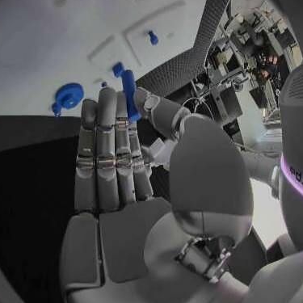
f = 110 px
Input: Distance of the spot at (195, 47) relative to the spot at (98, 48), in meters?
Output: About 0.30 meters
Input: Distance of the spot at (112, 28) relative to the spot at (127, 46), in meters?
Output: About 0.05 meters
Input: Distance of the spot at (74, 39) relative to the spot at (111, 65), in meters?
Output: About 0.10 meters
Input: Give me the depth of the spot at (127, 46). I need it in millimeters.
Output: About 154 millimeters
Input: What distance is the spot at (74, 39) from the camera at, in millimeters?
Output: About 89 millimeters
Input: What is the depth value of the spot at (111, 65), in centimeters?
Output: About 18 centimeters
